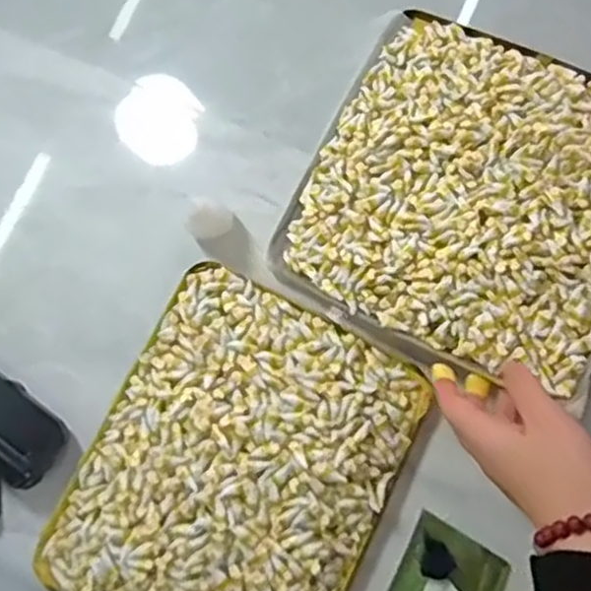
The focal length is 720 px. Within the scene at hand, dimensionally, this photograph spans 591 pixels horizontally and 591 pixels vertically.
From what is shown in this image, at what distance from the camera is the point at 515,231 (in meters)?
0.493

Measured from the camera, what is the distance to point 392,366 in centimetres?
53.3

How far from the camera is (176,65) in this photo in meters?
0.587

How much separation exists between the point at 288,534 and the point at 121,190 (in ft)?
0.923

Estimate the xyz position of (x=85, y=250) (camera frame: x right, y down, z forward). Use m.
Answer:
(-0.166, -0.038, 0.580)

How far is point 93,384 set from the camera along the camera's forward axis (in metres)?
0.564

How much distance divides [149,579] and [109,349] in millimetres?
157

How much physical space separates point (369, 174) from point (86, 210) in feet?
0.756

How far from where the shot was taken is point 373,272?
0.517 m

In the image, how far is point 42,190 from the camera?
22.87 inches

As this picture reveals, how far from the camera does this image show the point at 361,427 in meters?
0.519

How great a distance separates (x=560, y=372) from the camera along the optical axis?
19.00 inches

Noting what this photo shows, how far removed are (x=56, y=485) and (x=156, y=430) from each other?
0.271ft

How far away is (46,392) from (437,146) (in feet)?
1.119

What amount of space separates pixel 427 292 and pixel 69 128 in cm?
31.8

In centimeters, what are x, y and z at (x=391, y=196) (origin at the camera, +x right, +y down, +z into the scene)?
(7.1, -7.3, 52.2)

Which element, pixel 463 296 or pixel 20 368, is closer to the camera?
pixel 463 296

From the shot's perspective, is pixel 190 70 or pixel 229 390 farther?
pixel 190 70

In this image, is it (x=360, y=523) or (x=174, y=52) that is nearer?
(x=360, y=523)

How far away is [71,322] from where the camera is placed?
573mm

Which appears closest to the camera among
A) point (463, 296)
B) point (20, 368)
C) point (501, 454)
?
point (501, 454)

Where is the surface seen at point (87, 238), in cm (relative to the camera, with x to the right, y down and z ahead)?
(-16.5, -4.7, 58.0)

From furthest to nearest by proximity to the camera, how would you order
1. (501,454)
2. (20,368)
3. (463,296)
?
(20,368) > (463,296) > (501,454)
